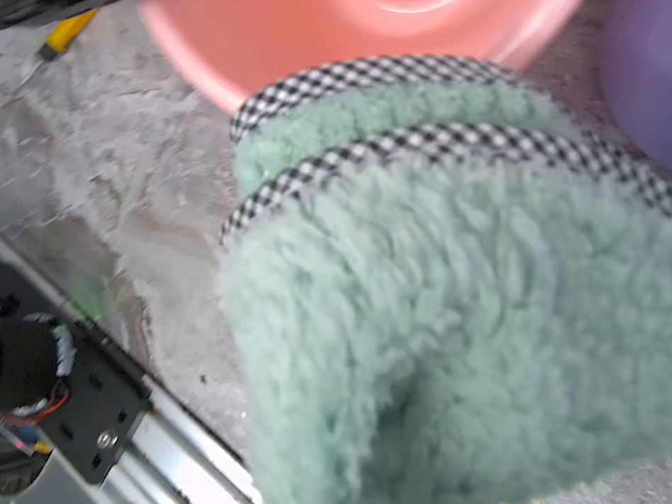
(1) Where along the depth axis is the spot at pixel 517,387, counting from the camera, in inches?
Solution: 2.8 inches
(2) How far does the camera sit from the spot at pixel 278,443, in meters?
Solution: 0.068 meters
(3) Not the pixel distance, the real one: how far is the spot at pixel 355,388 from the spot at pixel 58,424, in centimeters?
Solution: 38.9 centimeters
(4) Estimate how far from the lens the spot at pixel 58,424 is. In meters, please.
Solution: 0.370 meters
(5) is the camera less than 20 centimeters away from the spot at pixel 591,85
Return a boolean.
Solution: false
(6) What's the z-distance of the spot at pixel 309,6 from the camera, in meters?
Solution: 0.269 meters
